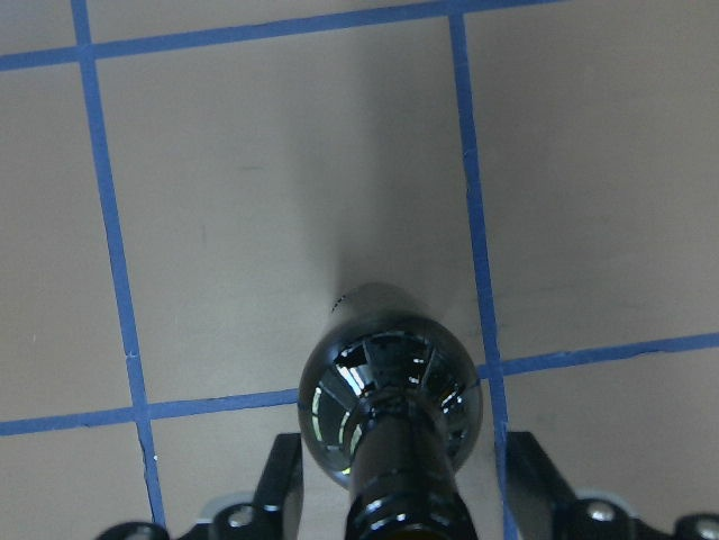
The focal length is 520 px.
Query: find the forward offset of the blue tape grid at 143,411 from the fingertips along the gripper's axis
Give it in cm.
Result: 18.9cm
Query: lateral delta fingertips to the blue tape grid at 143,411
Give it in cm.
Result: 16.2cm left
